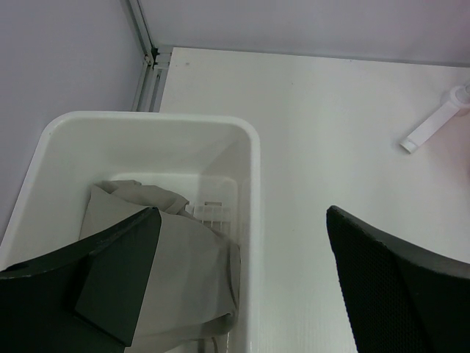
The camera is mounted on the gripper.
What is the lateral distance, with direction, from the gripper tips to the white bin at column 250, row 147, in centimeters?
1.1 centimeters right.
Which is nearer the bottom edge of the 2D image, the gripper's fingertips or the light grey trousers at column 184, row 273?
The light grey trousers at column 184, row 273.
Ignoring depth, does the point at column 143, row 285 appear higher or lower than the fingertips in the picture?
Lower.
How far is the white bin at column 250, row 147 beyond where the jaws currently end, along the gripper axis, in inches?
7.1 inches.
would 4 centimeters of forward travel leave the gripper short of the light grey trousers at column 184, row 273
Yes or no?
Yes.
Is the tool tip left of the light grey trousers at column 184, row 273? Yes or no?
No.
